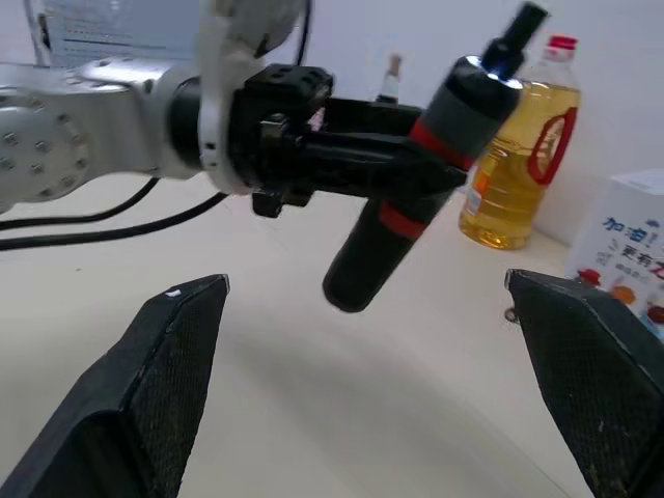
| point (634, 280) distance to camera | 418 mm. |
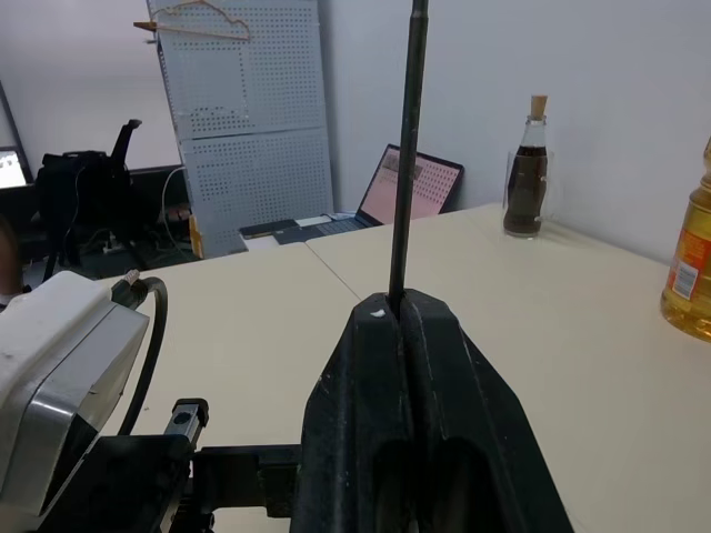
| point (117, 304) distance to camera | 120 mm. |
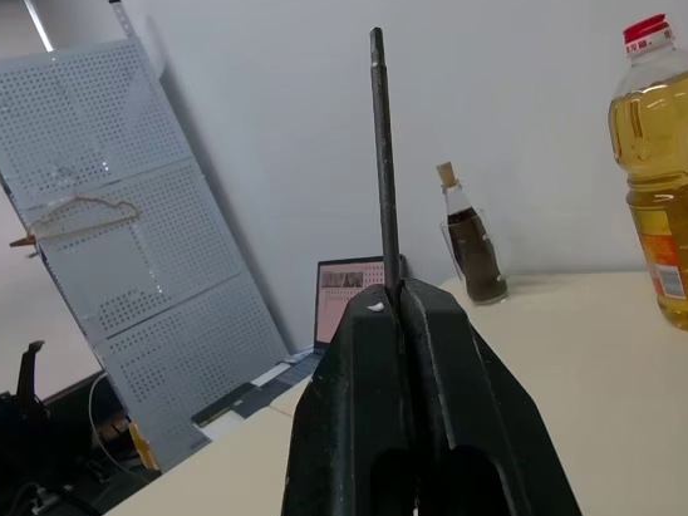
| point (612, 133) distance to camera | 436 mm. |
